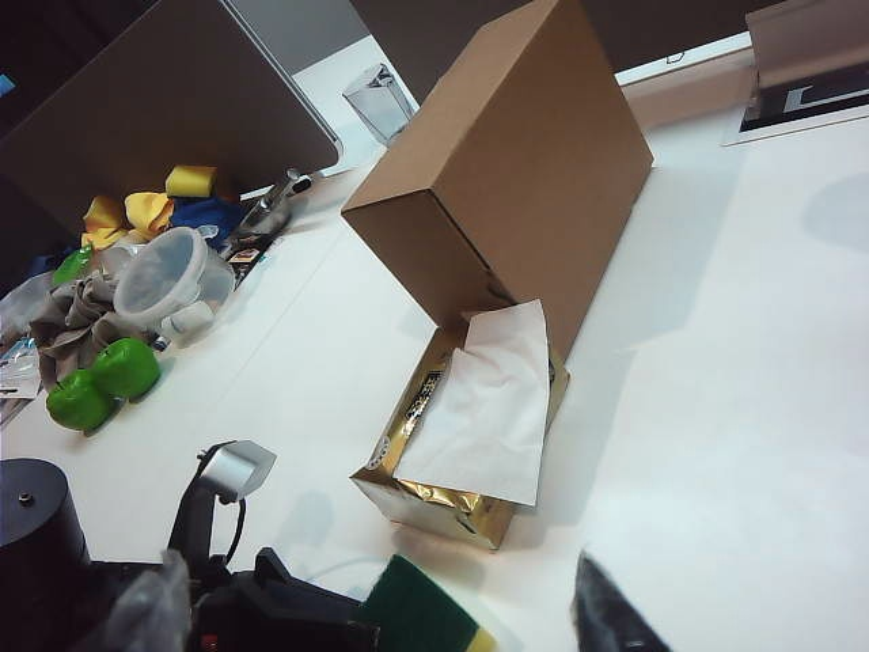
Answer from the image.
Q1. What is the fingertip distance to the tissue pack located at (469, 516)? A rough figure will do.
A1. The tissue pack located at (469, 516) lies roughly 268 mm from the fingertips.

Q2. Teleop check — nudging the hand 100 mm forward, would it still be short of the box located at (496, 204)?
A2. Yep.

Q3. How far into the scene is the sponge located at (417, 618), counting from the camera? A rough figure will do.
A3. Relative to the camera, the sponge located at (417, 618) sits at a depth of 344 mm.

Q4. how far up or down should you move the gripper, in its own frame, to line up on the sponge located at (417, 618)? A rough figure will do.
A4. To bring the jaws onto the sponge located at (417, 618) vertically in the wrist view, the gripper should travel 238 mm down.

Q5. How much left-right adjustment before the fingers are lined up with the box located at (496, 204)? A rough figure will do.
A5. The off-center distance of the box located at (496, 204) from the gripper centerline is 37 mm to the right.

